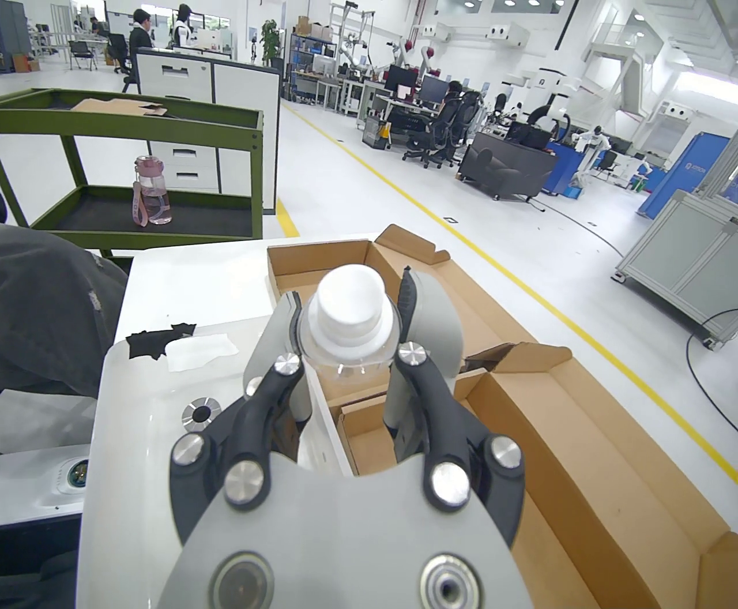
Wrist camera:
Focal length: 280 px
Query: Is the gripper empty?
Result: No, it isn't.
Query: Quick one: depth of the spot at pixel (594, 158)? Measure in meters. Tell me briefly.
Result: The spot at pixel (594, 158) sits about 4.91 m away.
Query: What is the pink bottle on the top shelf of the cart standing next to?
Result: The pink bottle is on the cart's lower shelf, not the top one.
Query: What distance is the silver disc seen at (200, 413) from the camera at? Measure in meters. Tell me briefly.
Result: About 0.29 m.
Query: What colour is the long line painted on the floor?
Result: Yellow.
